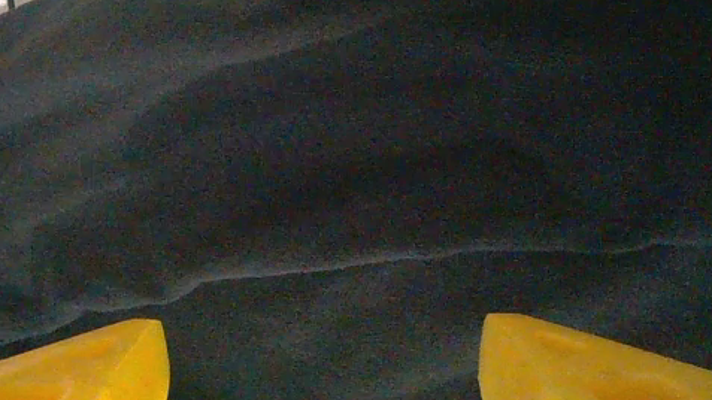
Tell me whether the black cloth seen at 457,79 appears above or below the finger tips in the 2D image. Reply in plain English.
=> The black cloth seen at 457,79 appears above the finger tips in the 2D image.
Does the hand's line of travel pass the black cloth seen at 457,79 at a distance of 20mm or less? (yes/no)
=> No.
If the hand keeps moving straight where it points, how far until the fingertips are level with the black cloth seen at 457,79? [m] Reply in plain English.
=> Along the tool axis, the black cloth seen at 457,79 sits beyond the tool tip by 0.072m.
